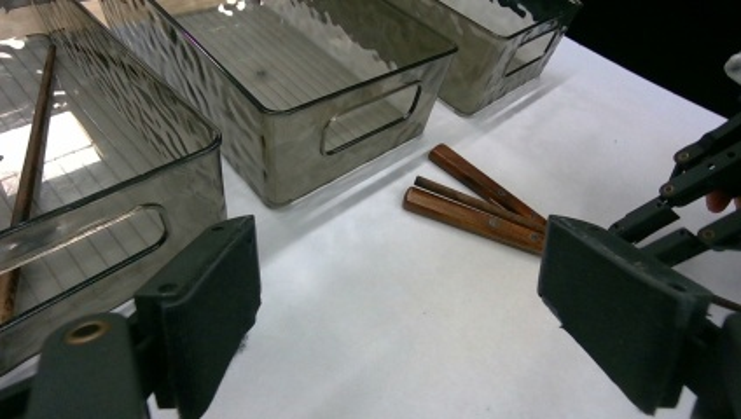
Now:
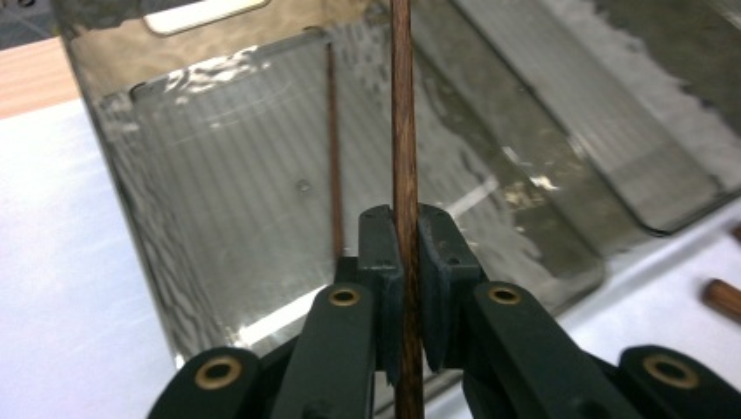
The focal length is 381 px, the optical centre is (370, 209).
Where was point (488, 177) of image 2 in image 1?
hidden
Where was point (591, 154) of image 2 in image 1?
hidden
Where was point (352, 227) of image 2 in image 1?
[51, 192]
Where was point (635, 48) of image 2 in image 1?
[342, 35]
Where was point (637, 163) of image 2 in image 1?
[354, 118]
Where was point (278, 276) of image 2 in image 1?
out of view
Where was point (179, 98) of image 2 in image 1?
out of view
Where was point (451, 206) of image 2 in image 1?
hidden
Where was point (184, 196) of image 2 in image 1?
out of view
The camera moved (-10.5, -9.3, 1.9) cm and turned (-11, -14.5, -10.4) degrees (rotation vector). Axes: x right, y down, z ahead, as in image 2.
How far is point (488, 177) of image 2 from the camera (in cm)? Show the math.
Match in image 1: hidden, so can't triangulate
Depth by eye ≈ 24.7 cm
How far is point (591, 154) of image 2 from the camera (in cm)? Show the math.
Match in image 1: hidden, so can't triangulate
Depth by eye ≈ 26.3 cm
